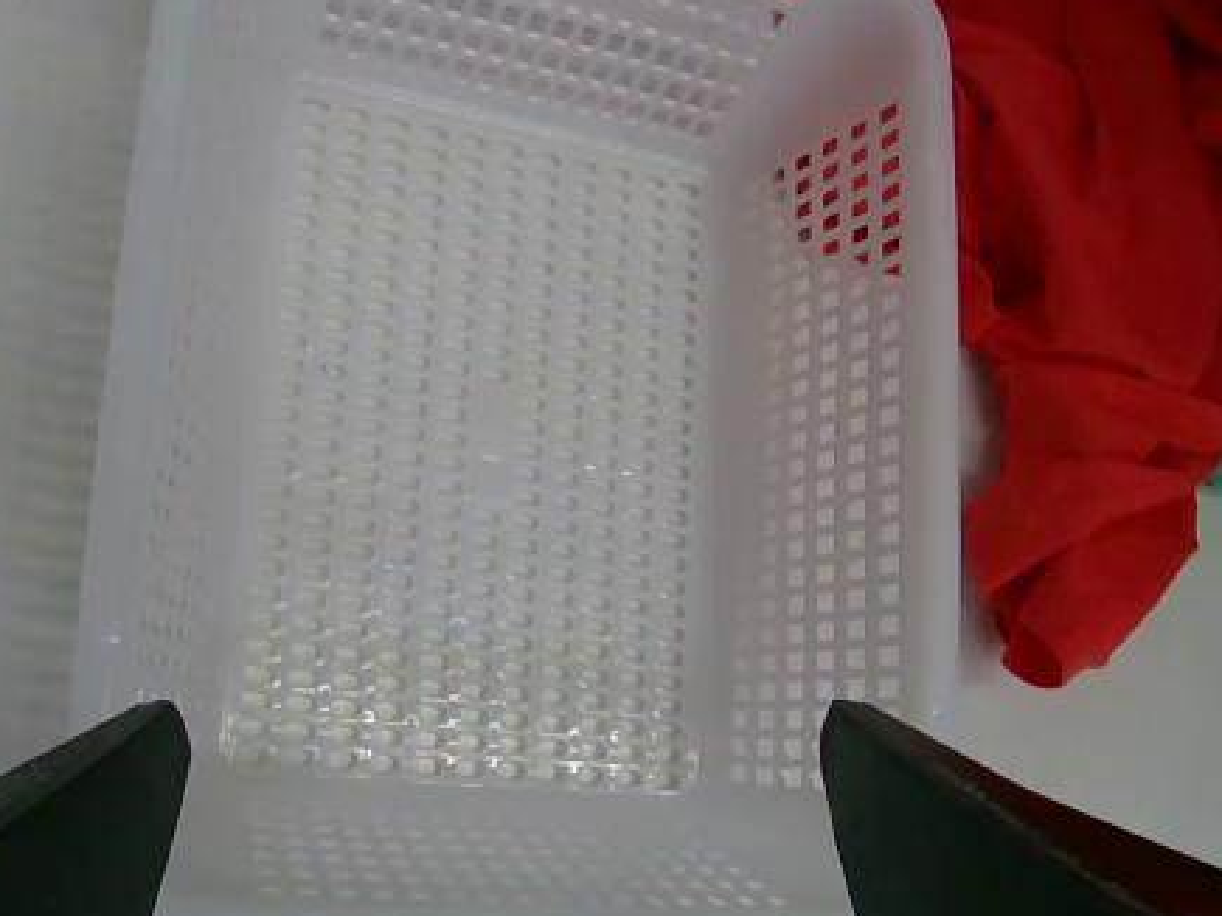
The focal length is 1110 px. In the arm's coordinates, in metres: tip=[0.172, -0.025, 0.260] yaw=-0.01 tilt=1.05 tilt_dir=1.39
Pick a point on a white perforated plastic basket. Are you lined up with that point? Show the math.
White perforated plastic basket: at (844, 465)
Spot straight below the gripper: (309, 739)
Gap right in the picture ≈ 0.179 m
Gap up in the picture ≈ 0.096 m
Picture right, in the arm's axes = (cos(yaw), sin(yaw)) = (cos(-0.01), sin(-0.01)) = (1.000, -0.010)
Picture up, in the arm's axes = (-sin(yaw), cos(yaw)) = (0.010, 1.000)
Move = gap right × picture right + gap up × picture up = 0.179 × (1.000, -0.010) + 0.096 × (0.010, 1.000) = (0.180, 0.094) m
Target = tip + move = (0.172, -0.025) + (0.180, 0.094) = (0.352, 0.069) m
Length of the move = √(0.180² + 0.094²) = 0.203 m
Lined up (within 0.02 m)? 0.203 ≥ 0.02, so no
